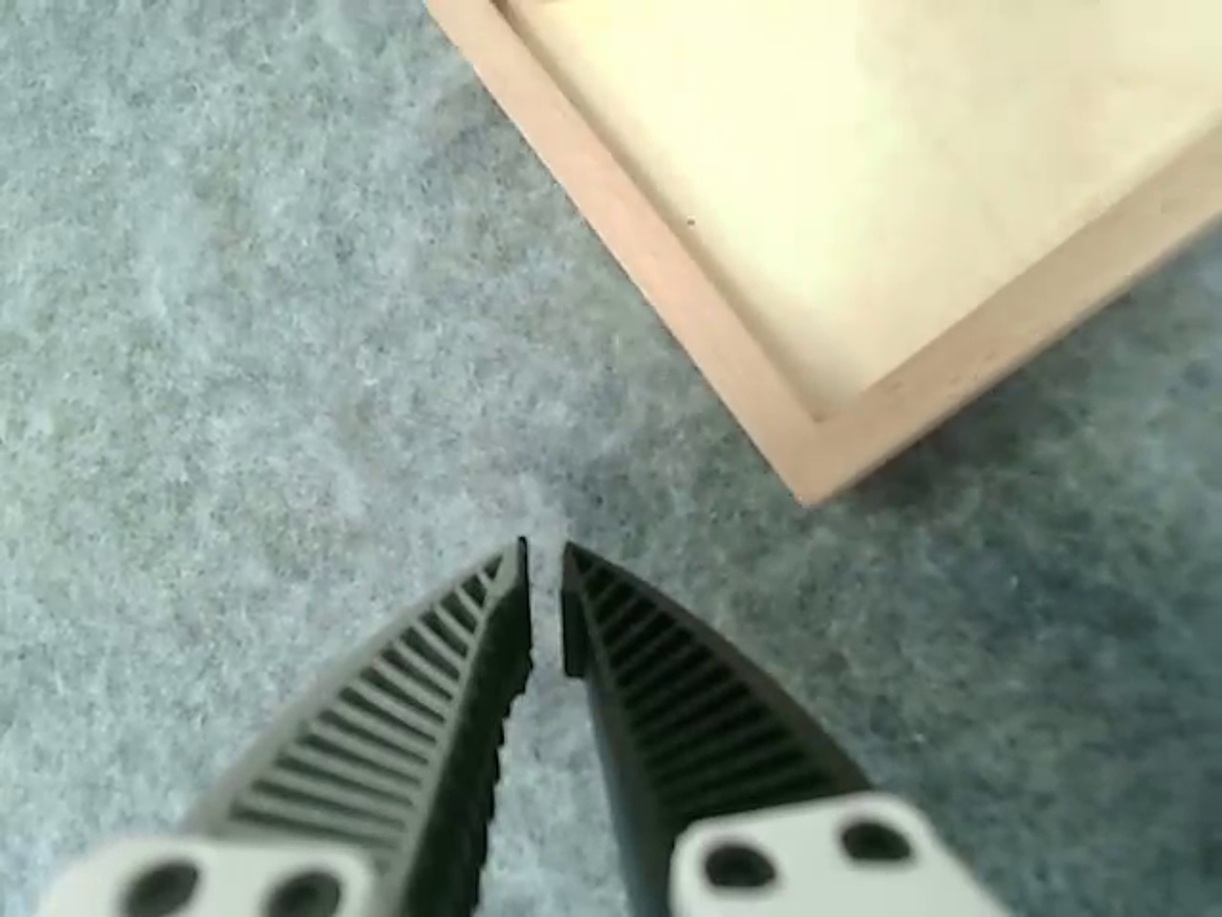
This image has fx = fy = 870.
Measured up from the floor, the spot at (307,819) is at 5.5 centimetres.
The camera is 12.3 centimetres above the floor.
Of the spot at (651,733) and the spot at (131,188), the spot at (131,188) is lower.
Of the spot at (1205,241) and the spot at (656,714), the spot at (1205,241) is lower.
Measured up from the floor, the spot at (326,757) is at 4.8 centimetres.
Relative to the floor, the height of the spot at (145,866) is 6.7 centimetres.
